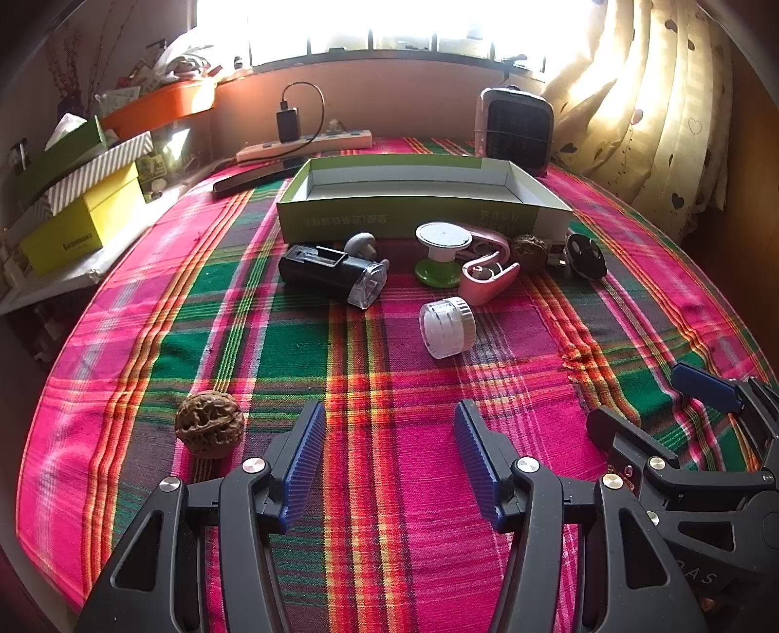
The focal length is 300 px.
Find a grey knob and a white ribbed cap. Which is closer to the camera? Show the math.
Grey knob: pixel (360, 243), depth ~ 18.2 cm
White ribbed cap: pixel (448, 327), depth ~ 13.1 cm
Comparison: 13.1 < 18.2
Closer to the camera: white ribbed cap
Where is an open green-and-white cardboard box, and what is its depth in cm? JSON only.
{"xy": [418, 214], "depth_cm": 20.7}
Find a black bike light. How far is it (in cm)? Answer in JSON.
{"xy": [331, 272], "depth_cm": 16.6}
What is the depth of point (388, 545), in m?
0.088
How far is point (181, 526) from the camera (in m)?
0.048
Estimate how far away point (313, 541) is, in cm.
8.8
